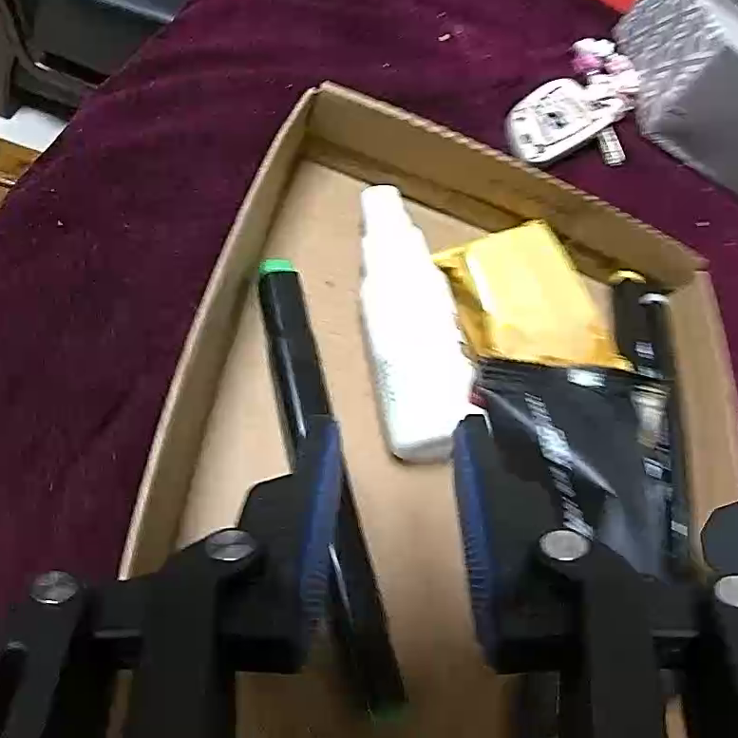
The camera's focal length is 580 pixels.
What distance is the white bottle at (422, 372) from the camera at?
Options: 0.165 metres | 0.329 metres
0.165 metres

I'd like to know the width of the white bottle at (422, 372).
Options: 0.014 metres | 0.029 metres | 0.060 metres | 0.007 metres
0.029 metres

